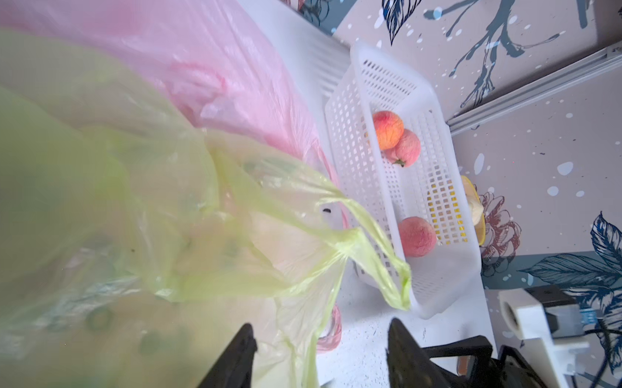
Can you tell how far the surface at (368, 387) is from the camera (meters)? roughly 0.342 m
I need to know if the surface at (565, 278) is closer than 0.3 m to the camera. no
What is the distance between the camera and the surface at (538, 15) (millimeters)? roughly 533 mm
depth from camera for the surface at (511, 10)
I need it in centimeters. roughly 52.2 cm
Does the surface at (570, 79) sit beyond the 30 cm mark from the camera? yes
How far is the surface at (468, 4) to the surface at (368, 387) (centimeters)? roughly 68.5 cm
